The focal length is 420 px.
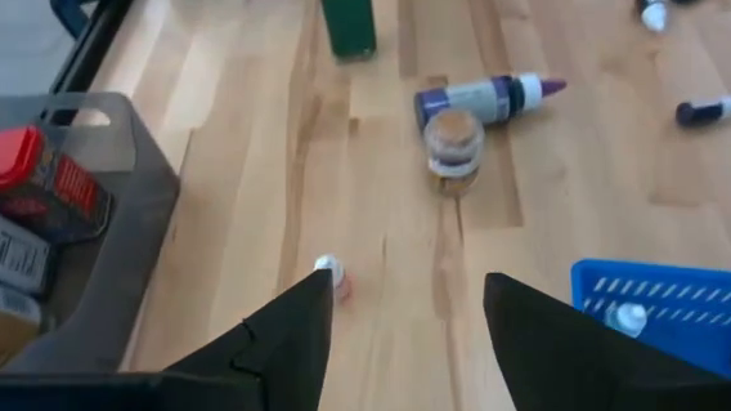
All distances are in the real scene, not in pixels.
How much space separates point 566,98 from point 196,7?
408mm

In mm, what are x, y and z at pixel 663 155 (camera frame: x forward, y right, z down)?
(309, 225, -38)

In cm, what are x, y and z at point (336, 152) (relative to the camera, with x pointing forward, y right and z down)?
(34.8, -2.4, -4.4)

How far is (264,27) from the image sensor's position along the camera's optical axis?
445mm

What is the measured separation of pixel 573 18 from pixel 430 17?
5.36 inches

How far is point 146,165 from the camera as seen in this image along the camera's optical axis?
30.0cm

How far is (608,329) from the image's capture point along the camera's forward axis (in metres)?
0.07

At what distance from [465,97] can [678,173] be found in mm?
166

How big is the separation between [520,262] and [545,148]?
0.10 meters

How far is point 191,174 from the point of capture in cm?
35.4

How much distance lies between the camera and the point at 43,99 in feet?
0.99

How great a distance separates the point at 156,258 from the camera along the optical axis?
315mm

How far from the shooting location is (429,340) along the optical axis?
262 mm

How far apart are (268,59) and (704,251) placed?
39.5 centimetres

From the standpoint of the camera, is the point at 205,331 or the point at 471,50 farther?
the point at 471,50

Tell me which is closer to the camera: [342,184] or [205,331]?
[205,331]

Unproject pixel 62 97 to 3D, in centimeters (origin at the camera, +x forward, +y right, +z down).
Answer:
(29.9, -21.6, -7.7)

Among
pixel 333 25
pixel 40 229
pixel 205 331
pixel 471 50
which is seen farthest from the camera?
pixel 471 50

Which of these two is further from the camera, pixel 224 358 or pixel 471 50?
pixel 471 50

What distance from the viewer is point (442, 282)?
0.28 metres

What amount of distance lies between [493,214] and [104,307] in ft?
0.87

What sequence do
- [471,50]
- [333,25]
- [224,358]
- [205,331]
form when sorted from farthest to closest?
[471,50] → [333,25] → [205,331] → [224,358]

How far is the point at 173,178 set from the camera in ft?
1.10
